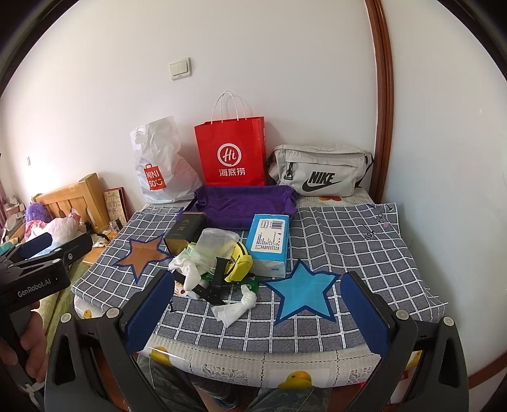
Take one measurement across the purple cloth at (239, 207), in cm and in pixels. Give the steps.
True span ≈ 34.1 cm
Edges: (191, 208), (296, 207)
Apparent span = √((296 - 191)² + (208 - 207)²) = 105 px
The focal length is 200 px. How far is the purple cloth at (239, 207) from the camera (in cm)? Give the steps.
Depth = focal length · true span / apparent span = 200 · 34.1 / 105 = 65.0 cm
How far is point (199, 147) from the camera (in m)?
0.65
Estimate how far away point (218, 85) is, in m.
0.62
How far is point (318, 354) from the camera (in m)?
0.25
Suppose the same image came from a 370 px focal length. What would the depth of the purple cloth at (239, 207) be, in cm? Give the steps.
Depth = focal length · true span / apparent span = 370 · 34.1 / 105 = 120.2 cm
